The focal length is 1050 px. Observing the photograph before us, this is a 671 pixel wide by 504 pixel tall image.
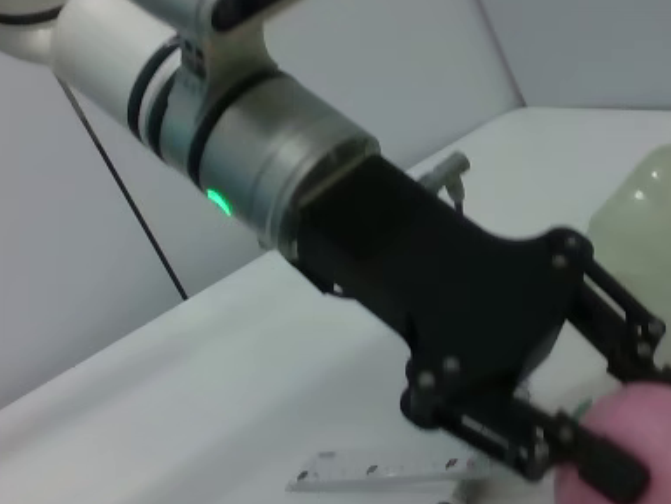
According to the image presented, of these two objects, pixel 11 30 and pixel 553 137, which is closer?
pixel 11 30

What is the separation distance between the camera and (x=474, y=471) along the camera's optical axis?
0.45 metres

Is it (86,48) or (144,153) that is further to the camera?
(144,153)

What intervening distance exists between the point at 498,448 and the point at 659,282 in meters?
0.17

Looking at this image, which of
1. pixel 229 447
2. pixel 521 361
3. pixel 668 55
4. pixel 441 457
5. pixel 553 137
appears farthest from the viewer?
pixel 553 137

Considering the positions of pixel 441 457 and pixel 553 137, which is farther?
pixel 553 137

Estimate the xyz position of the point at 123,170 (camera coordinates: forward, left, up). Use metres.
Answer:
(0.894, 0.178, 0.068)

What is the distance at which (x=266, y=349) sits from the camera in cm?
70.8

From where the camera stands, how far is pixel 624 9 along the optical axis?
0.76m

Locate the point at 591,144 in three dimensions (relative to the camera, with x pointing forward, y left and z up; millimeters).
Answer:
(790, -192, 81)

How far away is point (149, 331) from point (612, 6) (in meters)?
0.43

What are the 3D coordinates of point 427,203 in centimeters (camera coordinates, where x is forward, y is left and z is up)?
(37.4, -3.3, 1.7)

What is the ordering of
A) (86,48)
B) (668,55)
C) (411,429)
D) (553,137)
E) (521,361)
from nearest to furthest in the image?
(521,361), (86,48), (411,429), (668,55), (553,137)

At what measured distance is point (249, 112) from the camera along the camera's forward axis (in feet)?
1.25

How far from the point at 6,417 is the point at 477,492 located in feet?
1.57

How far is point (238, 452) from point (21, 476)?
0.19m

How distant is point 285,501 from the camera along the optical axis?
51.8 centimetres

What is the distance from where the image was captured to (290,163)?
1.214ft

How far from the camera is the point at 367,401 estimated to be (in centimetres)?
57.4

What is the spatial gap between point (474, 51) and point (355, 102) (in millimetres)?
118

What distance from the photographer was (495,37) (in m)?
0.94

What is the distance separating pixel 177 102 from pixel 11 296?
526mm

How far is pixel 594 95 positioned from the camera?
2.804 ft
